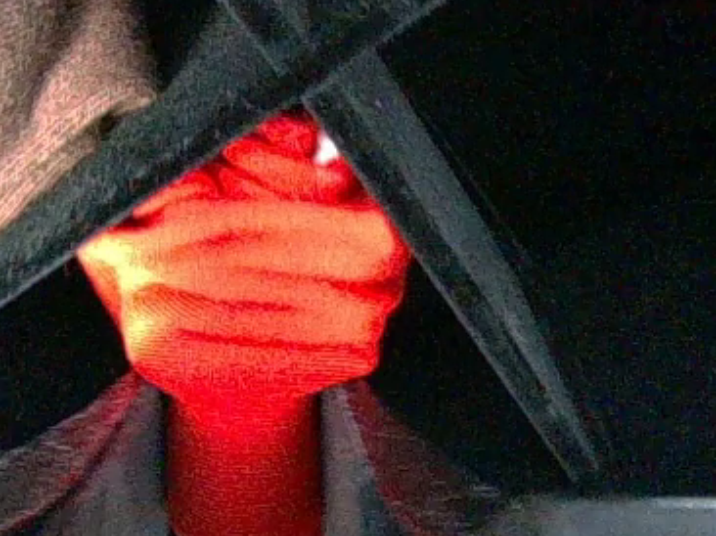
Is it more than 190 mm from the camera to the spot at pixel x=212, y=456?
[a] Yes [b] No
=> b
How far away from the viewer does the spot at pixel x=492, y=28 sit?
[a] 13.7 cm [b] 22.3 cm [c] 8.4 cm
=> a
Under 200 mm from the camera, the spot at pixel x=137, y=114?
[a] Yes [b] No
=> a
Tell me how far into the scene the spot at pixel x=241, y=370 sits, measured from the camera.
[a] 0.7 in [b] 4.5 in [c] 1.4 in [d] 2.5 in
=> b
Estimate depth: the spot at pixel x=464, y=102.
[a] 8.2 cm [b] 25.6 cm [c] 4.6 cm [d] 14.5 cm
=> d
